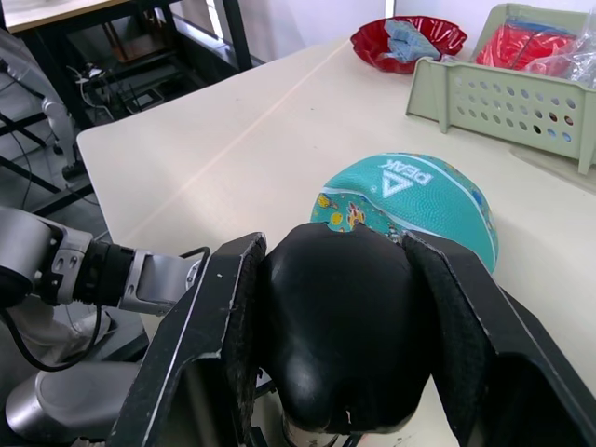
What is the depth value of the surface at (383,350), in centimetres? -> 6.8 centimetres
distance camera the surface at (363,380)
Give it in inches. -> 2.6 inches
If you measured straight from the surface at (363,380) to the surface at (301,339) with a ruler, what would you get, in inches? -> 0.5 inches
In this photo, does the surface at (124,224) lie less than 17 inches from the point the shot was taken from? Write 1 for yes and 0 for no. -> 0
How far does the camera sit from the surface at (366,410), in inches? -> 2.6 inches
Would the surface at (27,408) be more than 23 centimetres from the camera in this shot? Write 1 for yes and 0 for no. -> 1
